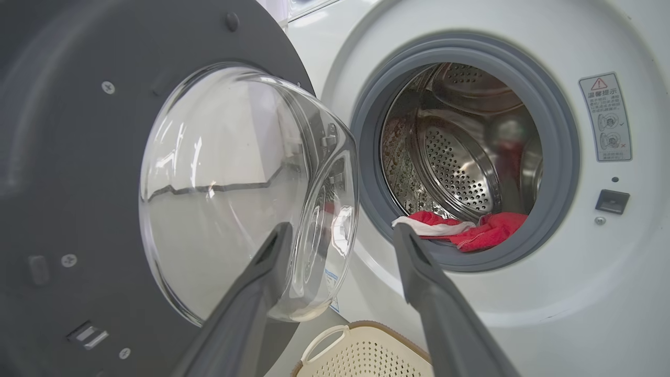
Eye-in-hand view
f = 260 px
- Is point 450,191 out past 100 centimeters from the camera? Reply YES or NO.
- NO
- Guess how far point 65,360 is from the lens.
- 13.9 centimeters
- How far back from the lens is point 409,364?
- 46.5 centimeters
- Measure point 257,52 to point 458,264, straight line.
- 39.4 centimeters
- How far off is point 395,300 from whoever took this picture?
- 48.8 centimeters
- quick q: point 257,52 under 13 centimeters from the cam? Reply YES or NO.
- NO
